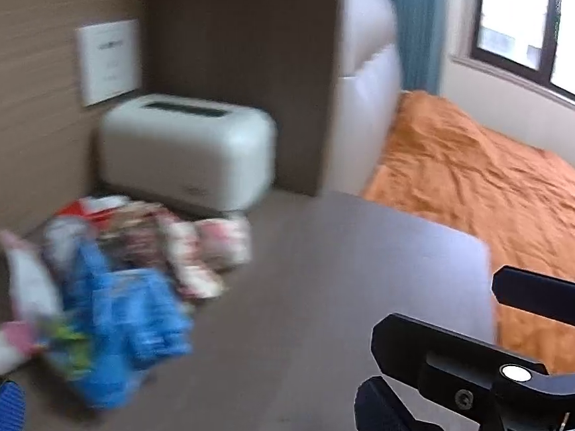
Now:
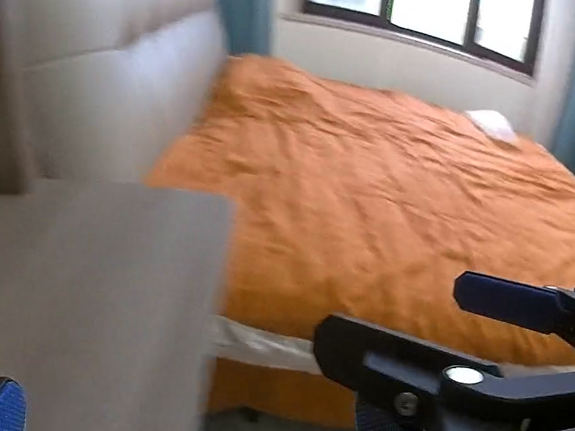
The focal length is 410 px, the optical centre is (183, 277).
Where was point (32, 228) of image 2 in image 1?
[338, 231]
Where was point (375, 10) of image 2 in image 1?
[536, 65]
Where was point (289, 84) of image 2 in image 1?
[461, 129]
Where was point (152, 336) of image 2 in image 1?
hidden
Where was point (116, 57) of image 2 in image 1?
[351, 84]
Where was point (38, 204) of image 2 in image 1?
[333, 211]
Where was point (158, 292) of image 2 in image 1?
[453, 307]
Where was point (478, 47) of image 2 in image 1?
out of view
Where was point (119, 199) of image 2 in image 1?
[400, 222]
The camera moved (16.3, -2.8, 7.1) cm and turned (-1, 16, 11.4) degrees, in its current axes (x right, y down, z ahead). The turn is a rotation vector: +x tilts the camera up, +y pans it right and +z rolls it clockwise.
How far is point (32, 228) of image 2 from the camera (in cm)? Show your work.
In image 1: (338, 231)
Lens distortion: too large to triangulate
Estimated depth ≈ 34.3 cm
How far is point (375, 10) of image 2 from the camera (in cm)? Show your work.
In image 1: (536, 65)
Lens distortion: too large to triangulate
Estimated depth ≈ 182.7 cm
